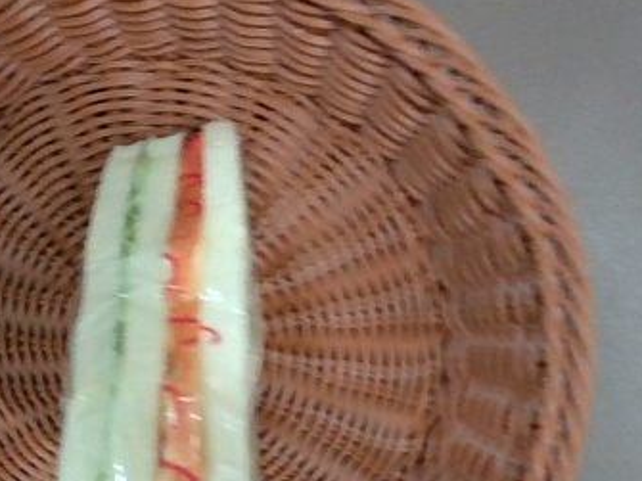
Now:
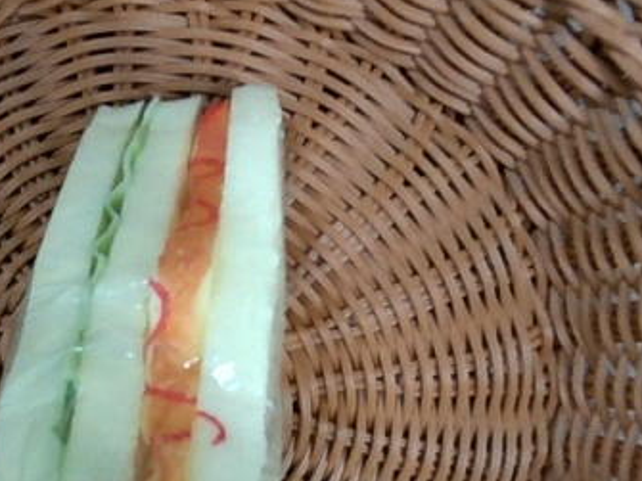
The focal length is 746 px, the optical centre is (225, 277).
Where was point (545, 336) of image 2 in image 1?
[431, 279]
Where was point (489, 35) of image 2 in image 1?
[356, 71]
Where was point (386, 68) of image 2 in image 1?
[298, 96]
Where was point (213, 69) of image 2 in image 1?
[177, 108]
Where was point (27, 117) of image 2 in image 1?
[50, 151]
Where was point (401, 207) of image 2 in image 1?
[315, 194]
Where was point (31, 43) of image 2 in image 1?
[50, 100]
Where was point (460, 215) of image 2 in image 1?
[359, 196]
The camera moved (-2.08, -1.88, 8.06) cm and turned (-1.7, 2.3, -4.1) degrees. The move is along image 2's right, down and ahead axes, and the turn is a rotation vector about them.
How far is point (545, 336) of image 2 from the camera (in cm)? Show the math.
Same point in image 1: (431, 279)
Lens distortion: small
Corrected for the turn = (431, 279) rotated by (1.7, -2.3, 4.1) degrees = (399, 270)
Shift in x = 399 - 545 = -146 px
Pixels from centre = 399 - 225 = 174 px
Depth = (focal length × move right - pixels from centre × move ahead) / shift = (746 × (-2.08) - 174 × 8.06) / (-146) = (-1551.68 - 1402.44) / (-146) = -2954.12 / (-146) = 20.2 cm
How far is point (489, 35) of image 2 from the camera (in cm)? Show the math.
Same point in image 1: (356, 71)
Lens distortion: small
Corrected for the turn = (356, 71) rotated by (1.7, -2.3, 4.1) degrees = (341, 57)
Shift in x = 341 - 489 = -148 px
Pixels from centre = 341 - 225 = 116 px
Depth = (focal length × move right - pixels from centre × move ahead) / shift = (746 × (-2.08) - 116 × 8.06) / (-148) = (-1551.68 - 934.96) / (-148) = -2486.64 / (-148) = 16.8 cm
